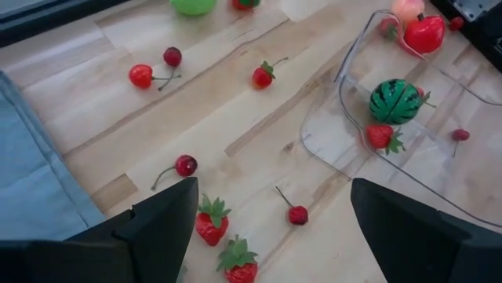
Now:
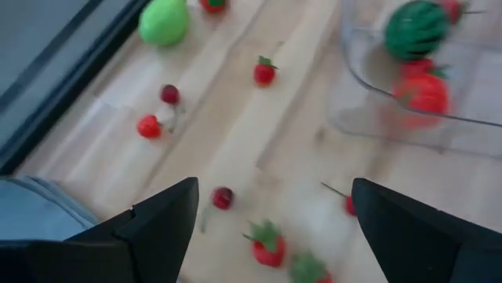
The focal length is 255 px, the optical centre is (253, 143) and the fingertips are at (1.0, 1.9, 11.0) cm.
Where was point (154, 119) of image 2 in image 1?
[150, 72]
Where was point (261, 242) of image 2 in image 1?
[209, 215]
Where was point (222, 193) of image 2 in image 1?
[188, 162]
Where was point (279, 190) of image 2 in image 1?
[237, 179]
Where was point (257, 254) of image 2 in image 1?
[199, 224]
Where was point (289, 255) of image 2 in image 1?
[226, 237]
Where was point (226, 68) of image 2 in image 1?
[230, 59]
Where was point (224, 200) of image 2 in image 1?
[188, 168]
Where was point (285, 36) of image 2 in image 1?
[289, 57]
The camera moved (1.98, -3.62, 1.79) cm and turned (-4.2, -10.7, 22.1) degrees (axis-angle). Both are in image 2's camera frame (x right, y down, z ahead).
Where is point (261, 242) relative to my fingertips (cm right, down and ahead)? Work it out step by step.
Match in image 1: (209, 215)
Lens distortion: small
With the camera's turn undone = (209, 215) rotated by (4.2, 10.7, -22.1) degrees = (282, 197)
Shift in y = 197 − 242 = -45 px
Pixels from centre = 197 − 143 = 54 px
Depth = (focal length × move down − pixels from centre × move ahead) / shift = (255 × (-3.62) − 54 × 1.79) / (-45) = (-923.1 − 96.66) / (-45) = -1019.76 / (-45) = 22.7 cm
Right of the camera = (x − centre x) × depth / focal length = (261 − 253) × 22.7 / 255 = 0.7 cm
Down from the camera = (y − centre y) × depth / focal length = (242 − 143) × 22.7 / 255 = 8.8 cm
Offset = (right, down, depth) − fingertips = (0.7, 8.8, 22.7) − (1.0, 1.9, 11.0) = (-0.3, 6.9, 11.7) cm
Would the fingertips close on that exact spot? no
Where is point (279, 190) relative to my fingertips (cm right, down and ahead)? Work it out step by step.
Match in image 1: (237, 179)
Lens distortion: small
With the camera's turn undone = (237, 179) rotated by (4.2, 10.7, -22.1) degrees = (295, 155)
Shift in y = 155 − 190 = -35 px
Pixels from centre = 155 − 143 = 12 px
Depth = (focal length × move down − pixels from centre × move ahead) / shift = (255 × (-3.62) − 12 × 1.79) / (-35) = (-923.1 − 21.48) / (-35) = -944.58 / (-35) = 27.0 cm
Right of the camera = (x − centre x) × depth / focal length = (279 − 253) × 27.0 / 255 = 2.8 cm
Down from the camera = (y − centre y) × depth / focal length = (190 − 143) × 27.0 / 255 = 5.0 cm
Offset = (right, down, depth) − fingertips = (2.8, 5.0, 27.0) − (1.0, 1.9, 11.0) = (1.8, 3.1, 16.0) cm
Would the fingertips close on that exact spot? no
